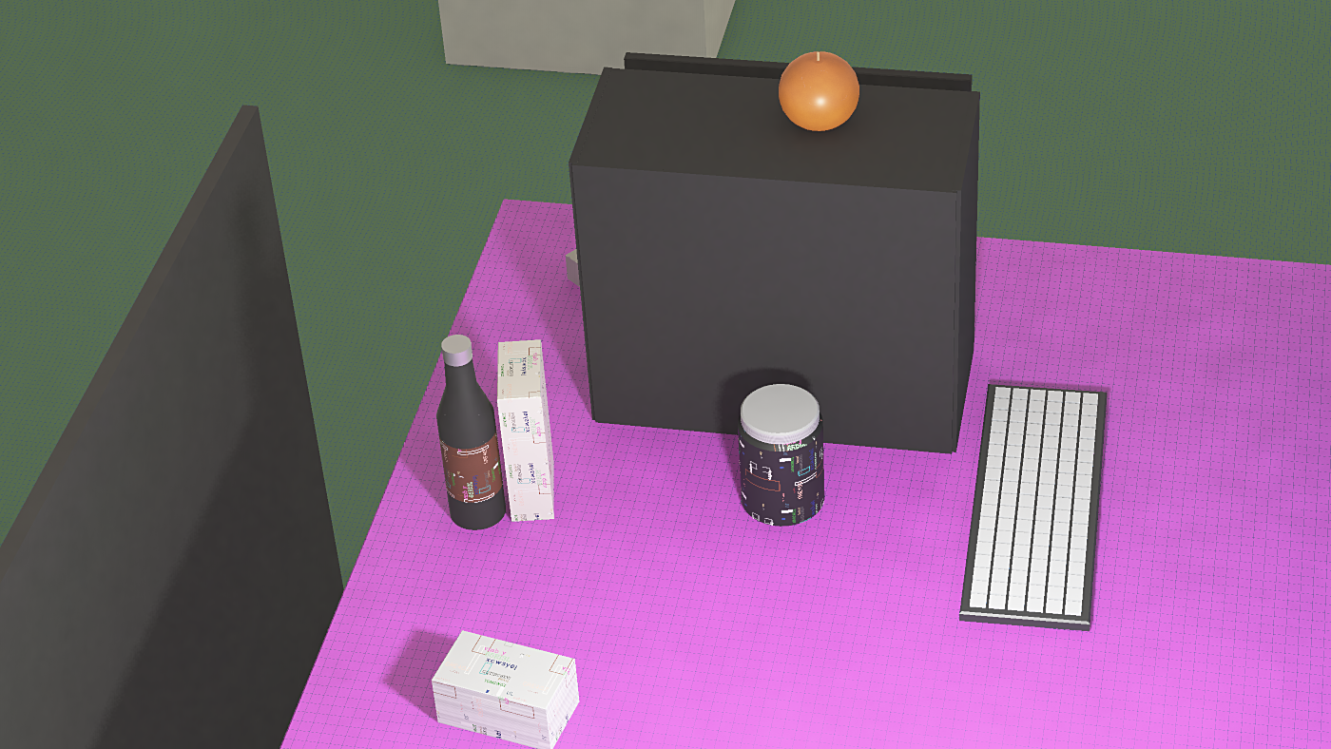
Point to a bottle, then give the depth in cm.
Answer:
[469, 442], 288.7 cm

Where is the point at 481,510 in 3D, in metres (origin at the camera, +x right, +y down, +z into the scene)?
(-0.194, 0.144, 2.950)

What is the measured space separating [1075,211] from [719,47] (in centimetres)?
76.6

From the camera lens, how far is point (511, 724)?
8.906 feet

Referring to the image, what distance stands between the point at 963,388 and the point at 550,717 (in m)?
0.638

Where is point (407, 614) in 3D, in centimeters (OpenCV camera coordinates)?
(-26.5, 24.6, 287.5)

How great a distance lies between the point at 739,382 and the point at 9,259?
77.04 inches

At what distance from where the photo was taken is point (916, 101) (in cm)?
291.9

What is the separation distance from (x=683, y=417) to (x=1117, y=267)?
566mm

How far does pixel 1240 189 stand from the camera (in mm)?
4548

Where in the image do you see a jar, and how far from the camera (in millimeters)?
(781,455), 2874 millimeters

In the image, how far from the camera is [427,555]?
9.648 feet

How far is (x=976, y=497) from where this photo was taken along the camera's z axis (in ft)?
9.658

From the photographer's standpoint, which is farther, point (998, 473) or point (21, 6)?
point (21, 6)

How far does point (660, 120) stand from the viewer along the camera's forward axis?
2917 mm

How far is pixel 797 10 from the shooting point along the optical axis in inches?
197.73

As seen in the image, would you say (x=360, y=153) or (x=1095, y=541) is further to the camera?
(x=360, y=153)

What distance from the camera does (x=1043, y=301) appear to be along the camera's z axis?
126.34 inches

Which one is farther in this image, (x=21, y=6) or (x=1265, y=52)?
(x=21, y=6)
